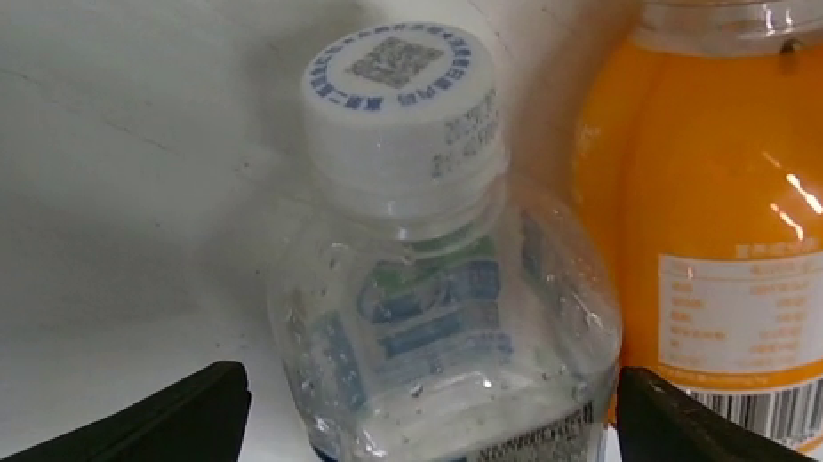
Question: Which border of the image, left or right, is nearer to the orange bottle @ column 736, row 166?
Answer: right

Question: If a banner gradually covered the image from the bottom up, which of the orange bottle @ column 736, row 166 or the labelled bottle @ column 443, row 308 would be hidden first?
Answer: the labelled bottle

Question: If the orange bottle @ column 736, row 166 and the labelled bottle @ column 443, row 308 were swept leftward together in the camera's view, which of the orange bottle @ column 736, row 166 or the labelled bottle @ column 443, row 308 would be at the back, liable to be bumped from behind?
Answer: the orange bottle

